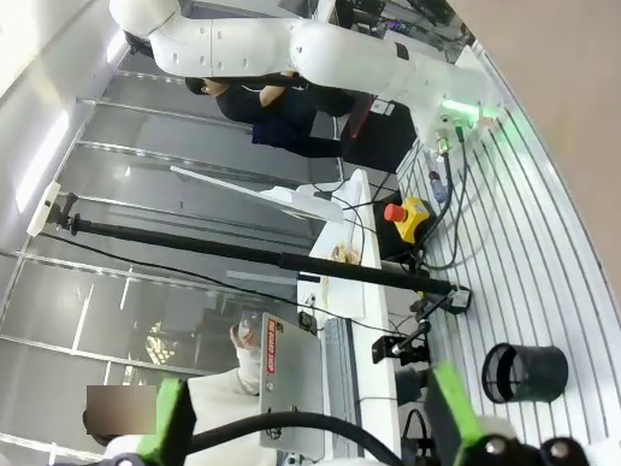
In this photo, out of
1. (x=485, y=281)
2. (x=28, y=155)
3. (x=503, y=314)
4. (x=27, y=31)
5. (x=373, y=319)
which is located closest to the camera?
(x=503, y=314)

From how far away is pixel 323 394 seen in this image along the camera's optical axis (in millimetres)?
1049

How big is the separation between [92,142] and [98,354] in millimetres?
1965

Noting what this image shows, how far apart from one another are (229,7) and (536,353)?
6183 mm

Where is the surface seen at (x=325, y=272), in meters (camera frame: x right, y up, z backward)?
(0.021, -0.055, -0.594)

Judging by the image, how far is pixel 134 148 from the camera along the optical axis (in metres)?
3.522

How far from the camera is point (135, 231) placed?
0.533m

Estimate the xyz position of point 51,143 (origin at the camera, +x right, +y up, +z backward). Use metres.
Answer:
(-2.073, 0.750, -2.995)

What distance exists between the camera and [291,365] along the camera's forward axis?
104.7 cm

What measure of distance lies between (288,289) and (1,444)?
2.277m

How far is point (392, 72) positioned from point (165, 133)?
3.460m

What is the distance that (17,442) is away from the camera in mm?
1752

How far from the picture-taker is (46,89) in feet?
8.943

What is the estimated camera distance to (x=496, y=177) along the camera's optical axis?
2.415 feet

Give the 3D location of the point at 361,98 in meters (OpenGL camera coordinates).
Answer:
(0.288, 0.748, -2.310)

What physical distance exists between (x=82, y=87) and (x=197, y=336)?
254.8 cm

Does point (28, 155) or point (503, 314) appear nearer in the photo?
point (503, 314)

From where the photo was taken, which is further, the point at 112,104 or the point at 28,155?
the point at 112,104

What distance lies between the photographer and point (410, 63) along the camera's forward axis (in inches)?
29.58

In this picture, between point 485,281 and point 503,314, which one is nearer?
point 503,314

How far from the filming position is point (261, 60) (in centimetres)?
71.5

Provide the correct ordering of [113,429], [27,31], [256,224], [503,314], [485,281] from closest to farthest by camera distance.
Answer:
[503,314], [485,281], [113,429], [27,31], [256,224]

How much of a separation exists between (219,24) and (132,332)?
7.264ft
